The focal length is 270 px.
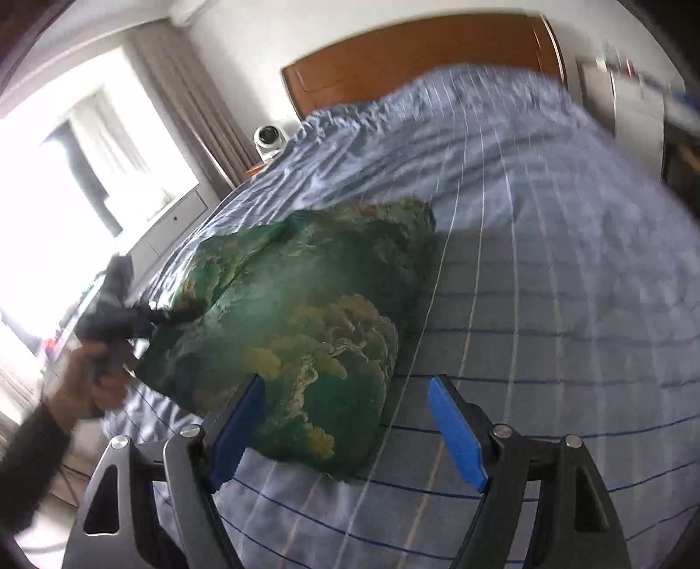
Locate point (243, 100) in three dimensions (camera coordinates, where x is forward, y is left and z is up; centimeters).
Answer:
(177.3, 89.9, 181.3)

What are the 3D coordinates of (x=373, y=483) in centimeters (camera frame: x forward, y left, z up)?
(16.8, -2.2, -13.3)

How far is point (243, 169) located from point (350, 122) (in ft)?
4.438

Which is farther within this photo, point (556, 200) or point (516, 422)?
point (556, 200)

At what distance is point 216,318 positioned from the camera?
0.248m

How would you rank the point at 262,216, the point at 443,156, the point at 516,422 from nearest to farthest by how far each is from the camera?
the point at 516,422
the point at 443,156
the point at 262,216

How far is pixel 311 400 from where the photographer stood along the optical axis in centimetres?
19.3

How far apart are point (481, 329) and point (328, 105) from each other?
75.81 inches

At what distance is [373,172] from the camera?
2.087ft

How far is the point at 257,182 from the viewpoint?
1.009m

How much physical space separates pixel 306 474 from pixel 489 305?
22.9 cm

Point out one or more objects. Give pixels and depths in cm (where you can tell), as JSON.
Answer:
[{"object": "dresser", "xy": [635, 110]}, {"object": "bunched green printed garment", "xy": [306, 324], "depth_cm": 22.4}, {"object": "headboard", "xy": [416, 61]}]

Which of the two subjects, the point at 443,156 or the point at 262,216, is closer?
the point at 443,156

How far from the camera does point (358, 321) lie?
231 mm

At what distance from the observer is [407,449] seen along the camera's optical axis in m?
0.179

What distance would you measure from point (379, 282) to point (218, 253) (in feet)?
0.672

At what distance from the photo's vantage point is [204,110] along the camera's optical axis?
65.25 inches

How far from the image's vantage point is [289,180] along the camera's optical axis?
2.804ft
